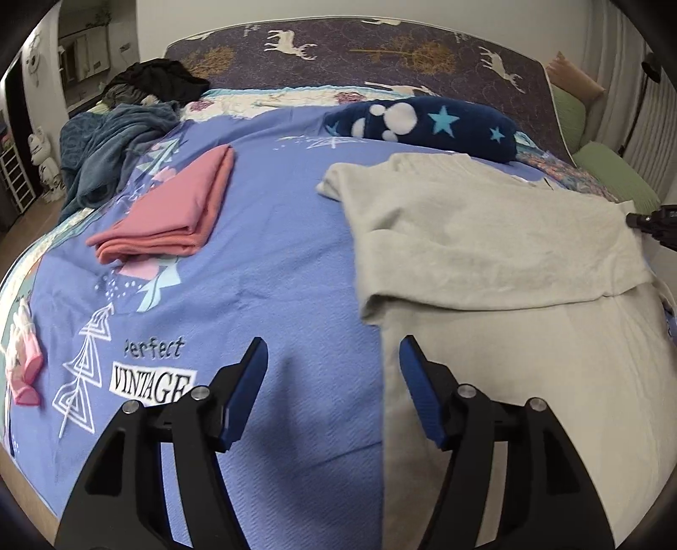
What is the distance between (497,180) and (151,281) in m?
0.441

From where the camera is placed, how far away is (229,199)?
0.332 m

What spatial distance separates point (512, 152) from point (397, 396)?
0.443 metres

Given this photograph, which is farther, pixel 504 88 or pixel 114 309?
pixel 504 88

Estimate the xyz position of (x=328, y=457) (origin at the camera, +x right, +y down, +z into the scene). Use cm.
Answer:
(-0.4, 8.4, 9.9)

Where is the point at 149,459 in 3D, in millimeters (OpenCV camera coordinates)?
(-56, 55, 48)

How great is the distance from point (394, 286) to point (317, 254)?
0.215ft

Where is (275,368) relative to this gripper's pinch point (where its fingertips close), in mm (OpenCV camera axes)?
(-33, 17, 5)

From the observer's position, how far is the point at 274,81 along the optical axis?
2.499 feet

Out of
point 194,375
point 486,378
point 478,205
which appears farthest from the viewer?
point 478,205

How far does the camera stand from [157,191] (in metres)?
0.359

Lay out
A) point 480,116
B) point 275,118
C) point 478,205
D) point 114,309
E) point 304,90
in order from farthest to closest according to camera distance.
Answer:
point 304,90
point 275,118
point 480,116
point 114,309
point 478,205

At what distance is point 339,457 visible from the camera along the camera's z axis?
99mm

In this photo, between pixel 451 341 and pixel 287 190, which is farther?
pixel 287 190

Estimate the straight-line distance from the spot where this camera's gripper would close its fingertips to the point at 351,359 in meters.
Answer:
0.012

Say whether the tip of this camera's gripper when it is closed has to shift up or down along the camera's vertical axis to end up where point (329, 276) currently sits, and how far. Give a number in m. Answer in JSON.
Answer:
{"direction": "up", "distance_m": 0.034}

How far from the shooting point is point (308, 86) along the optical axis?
2.393 feet

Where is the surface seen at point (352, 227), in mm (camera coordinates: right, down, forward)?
(11, -34, 180)

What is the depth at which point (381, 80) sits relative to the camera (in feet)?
2.433

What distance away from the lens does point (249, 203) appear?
0.281 m

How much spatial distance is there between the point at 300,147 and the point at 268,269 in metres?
0.260

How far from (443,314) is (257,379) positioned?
10.4cm

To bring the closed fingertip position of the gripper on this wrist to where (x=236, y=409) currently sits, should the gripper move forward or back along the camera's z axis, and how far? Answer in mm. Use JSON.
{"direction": "back", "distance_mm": 58}

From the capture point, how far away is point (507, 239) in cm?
18.3

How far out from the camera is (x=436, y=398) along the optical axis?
0.072 metres

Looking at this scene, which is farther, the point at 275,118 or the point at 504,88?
the point at 504,88

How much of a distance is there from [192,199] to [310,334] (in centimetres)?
26.0
